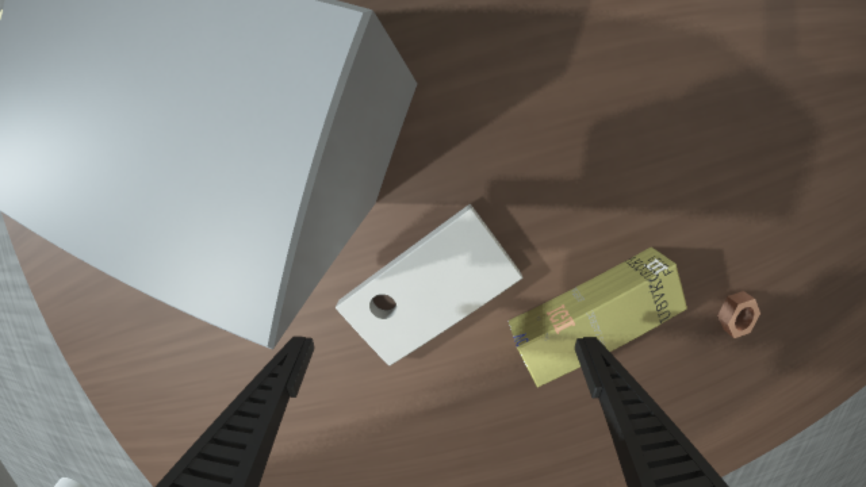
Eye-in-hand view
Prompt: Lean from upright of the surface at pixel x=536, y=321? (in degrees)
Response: 0 deg

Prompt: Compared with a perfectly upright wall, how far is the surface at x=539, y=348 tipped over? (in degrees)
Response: 89 deg

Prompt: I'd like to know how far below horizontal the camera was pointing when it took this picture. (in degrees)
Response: 73 deg

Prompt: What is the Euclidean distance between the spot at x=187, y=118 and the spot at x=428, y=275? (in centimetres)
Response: 11.9 cm

